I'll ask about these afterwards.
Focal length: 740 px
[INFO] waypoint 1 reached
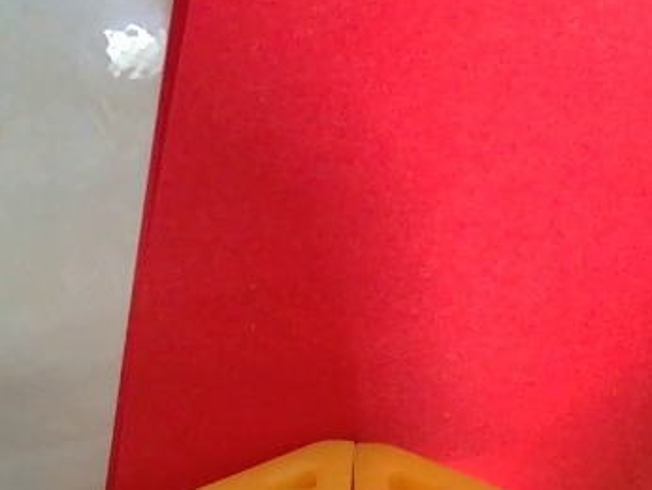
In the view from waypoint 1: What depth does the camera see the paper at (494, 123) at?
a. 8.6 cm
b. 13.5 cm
a. 8.6 cm
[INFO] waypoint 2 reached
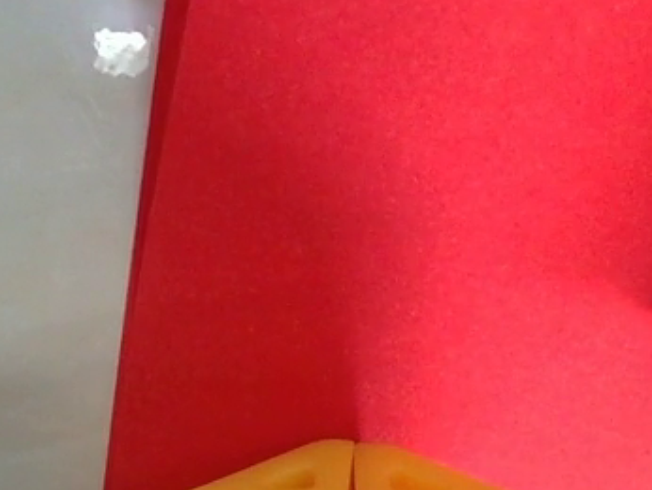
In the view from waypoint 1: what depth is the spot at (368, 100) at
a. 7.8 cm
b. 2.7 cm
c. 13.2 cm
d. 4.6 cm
a. 7.8 cm
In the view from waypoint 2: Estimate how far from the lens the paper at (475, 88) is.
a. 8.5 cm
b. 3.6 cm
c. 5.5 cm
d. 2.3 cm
a. 8.5 cm
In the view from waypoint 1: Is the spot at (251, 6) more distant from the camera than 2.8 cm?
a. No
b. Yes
b. Yes
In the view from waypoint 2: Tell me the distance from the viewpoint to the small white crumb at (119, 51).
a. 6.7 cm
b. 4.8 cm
a. 6.7 cm
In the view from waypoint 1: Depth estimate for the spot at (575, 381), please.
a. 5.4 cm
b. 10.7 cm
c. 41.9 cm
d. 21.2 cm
b. 10.7 cm
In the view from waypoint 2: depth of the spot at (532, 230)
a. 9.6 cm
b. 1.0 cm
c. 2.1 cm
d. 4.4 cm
a. 9.6 cm
